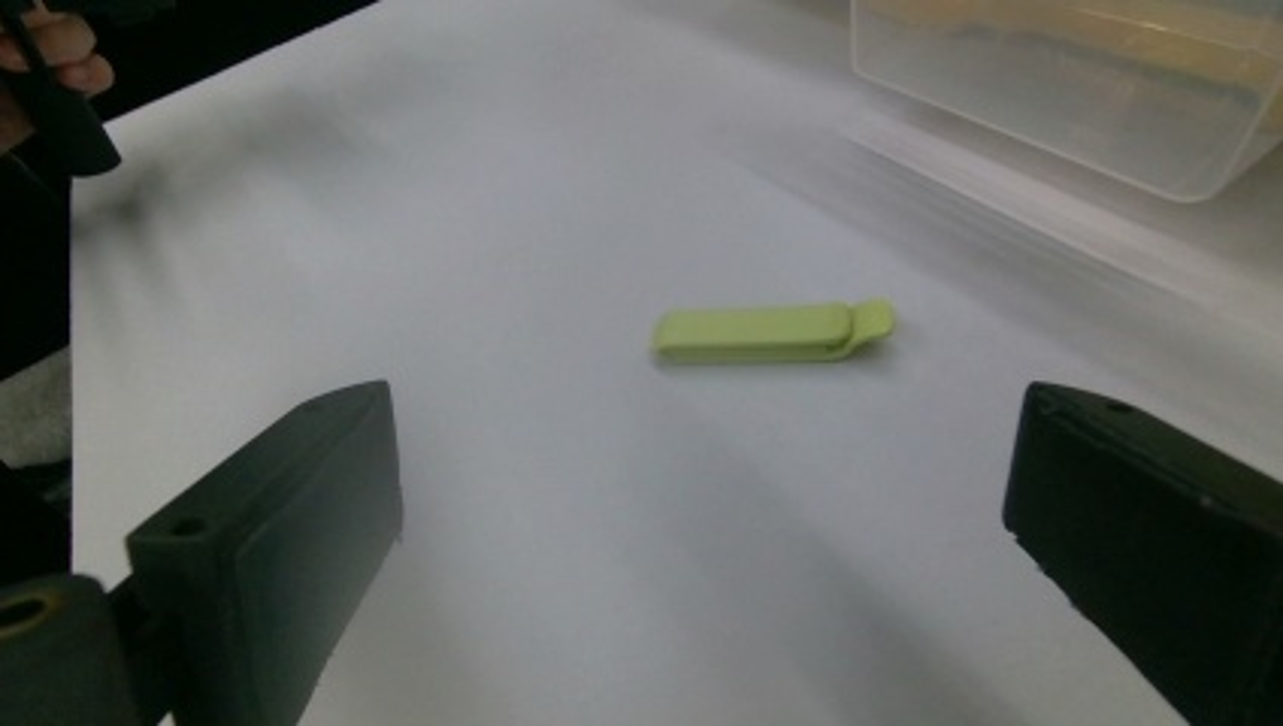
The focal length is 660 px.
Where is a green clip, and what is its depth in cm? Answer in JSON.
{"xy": [776, 328], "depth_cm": 18.2}
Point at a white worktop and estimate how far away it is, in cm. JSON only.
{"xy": [500, 183], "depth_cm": 27.4}
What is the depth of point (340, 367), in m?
0.226
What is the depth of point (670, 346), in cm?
18.9
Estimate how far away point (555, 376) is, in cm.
20.1
